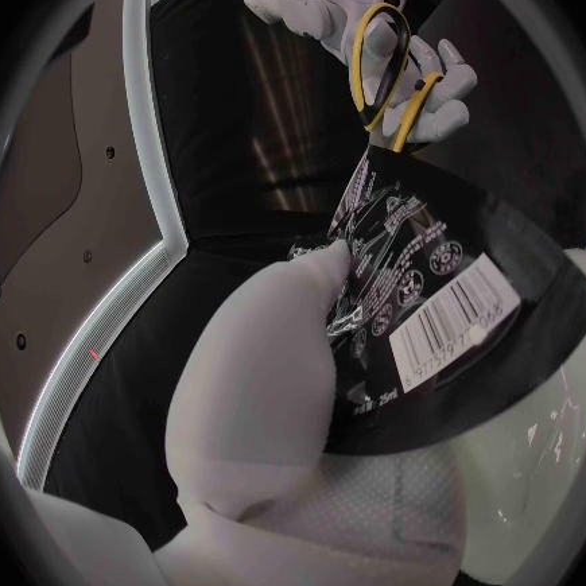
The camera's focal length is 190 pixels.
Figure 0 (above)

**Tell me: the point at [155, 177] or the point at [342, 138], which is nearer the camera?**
The point at [342, 138].

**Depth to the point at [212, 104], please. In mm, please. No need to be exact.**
826 millimetres.

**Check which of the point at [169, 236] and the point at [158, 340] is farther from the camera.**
The point at [169, 236].

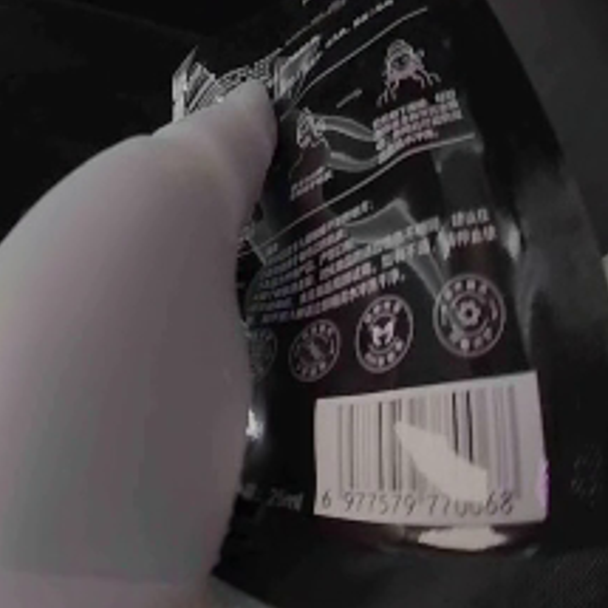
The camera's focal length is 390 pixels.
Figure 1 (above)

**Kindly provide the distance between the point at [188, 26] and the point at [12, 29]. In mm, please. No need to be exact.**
555 millimetres.

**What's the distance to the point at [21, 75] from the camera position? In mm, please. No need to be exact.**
720 millimetres.

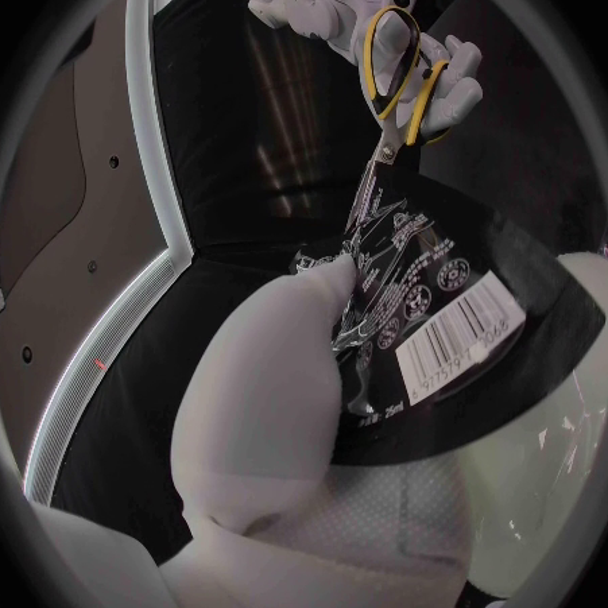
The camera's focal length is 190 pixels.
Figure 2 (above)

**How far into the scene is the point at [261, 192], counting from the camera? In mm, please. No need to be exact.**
1053 millimetres.

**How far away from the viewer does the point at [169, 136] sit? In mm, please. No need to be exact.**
905 millimetres.

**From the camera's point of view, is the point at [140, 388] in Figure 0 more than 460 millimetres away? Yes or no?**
Yes.

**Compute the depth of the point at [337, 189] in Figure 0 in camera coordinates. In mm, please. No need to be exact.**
952 millimetres.

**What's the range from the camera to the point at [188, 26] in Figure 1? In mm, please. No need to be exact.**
854 millimetres.

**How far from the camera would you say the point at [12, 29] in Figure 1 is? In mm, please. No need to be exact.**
767 millimetres.

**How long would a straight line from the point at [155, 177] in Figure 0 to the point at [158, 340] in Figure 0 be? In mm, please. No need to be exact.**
942 millimetres.

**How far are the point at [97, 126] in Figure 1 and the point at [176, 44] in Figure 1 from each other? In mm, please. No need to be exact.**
286 millimetres.

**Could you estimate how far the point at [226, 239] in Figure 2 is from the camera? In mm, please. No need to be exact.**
1310 millimetres.

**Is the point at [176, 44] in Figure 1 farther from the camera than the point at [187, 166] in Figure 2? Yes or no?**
No.

